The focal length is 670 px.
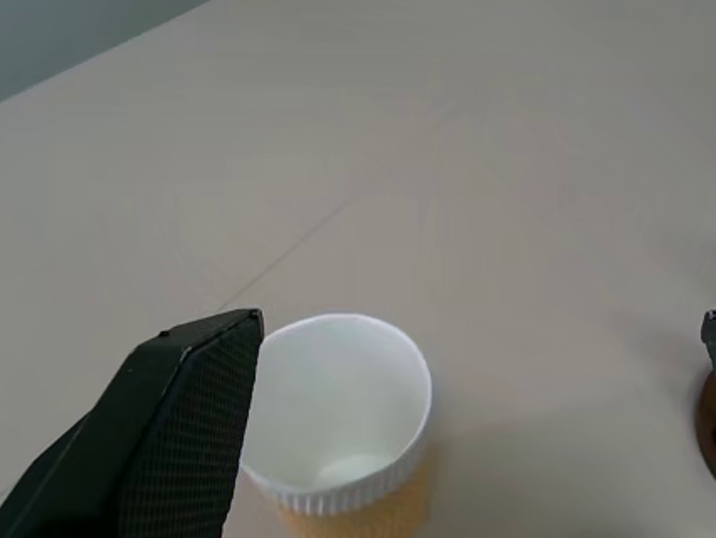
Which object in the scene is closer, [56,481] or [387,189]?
[56,481]

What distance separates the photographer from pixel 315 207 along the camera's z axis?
44.6 cm

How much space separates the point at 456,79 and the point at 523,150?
124 millimetres

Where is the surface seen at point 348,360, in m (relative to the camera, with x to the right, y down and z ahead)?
(-0.003, 0.035, 0.255)

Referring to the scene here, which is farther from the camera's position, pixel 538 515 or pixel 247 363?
pixel 538 515

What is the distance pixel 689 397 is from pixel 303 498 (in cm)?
19.0

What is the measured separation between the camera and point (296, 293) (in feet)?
1.272

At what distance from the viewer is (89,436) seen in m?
0.067

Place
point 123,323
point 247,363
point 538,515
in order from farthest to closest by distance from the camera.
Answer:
point 123,323 → point 538,515 → point 247,363

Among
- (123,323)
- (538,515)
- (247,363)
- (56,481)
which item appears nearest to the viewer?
(56,481)

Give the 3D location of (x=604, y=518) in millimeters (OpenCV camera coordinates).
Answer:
(100, 102, 261)

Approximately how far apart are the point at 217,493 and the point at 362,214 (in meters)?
0.354

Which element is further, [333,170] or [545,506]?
[333,170]

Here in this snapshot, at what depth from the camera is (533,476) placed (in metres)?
0.280

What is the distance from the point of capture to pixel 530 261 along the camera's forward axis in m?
0.374

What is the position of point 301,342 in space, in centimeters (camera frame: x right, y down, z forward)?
(-2.1, 2.8, 25.4)

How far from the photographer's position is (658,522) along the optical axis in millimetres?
257

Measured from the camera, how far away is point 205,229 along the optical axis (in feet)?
1.465

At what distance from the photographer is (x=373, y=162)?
18.70 inches

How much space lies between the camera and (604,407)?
299 millimetres

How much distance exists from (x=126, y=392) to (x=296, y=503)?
16.1 centimetres

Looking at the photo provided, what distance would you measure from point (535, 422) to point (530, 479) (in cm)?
2.9

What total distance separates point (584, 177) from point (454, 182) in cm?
8.5
